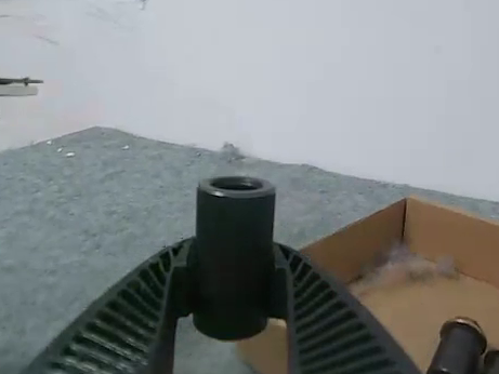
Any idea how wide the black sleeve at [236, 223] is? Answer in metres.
0.019 metres

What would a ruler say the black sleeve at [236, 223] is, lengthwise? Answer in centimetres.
3.9 centimetres

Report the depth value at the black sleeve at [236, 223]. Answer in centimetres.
11.1 centimetres

